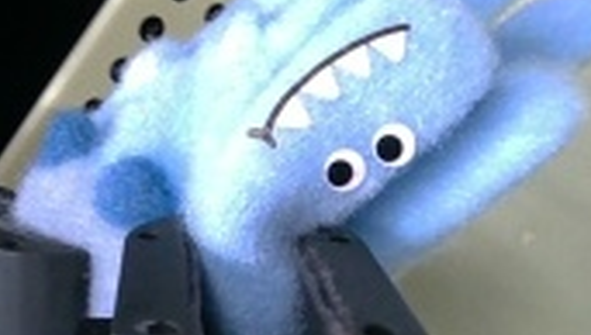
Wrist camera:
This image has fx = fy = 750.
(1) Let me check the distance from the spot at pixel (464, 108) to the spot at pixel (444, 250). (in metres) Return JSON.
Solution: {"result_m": 0.127}
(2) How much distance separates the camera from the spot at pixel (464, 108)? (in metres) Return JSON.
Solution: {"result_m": 0.095}
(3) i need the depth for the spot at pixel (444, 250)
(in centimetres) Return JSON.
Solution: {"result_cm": 21.7}
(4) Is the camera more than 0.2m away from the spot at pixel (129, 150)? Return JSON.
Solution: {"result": false}
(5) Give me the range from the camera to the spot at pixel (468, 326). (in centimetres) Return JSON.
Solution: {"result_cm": 20.3}
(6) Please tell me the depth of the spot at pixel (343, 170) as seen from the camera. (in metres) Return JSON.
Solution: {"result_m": 0.096}
